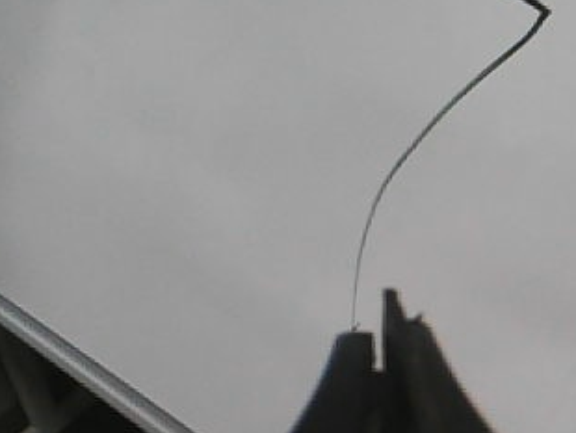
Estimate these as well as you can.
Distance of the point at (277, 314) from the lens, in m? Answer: 0.501
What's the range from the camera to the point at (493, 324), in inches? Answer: 16.7
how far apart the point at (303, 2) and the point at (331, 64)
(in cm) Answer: 3.8
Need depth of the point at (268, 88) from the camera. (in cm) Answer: 49.9
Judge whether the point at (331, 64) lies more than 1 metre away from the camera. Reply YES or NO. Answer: NO
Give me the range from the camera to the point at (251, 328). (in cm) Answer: 51.2
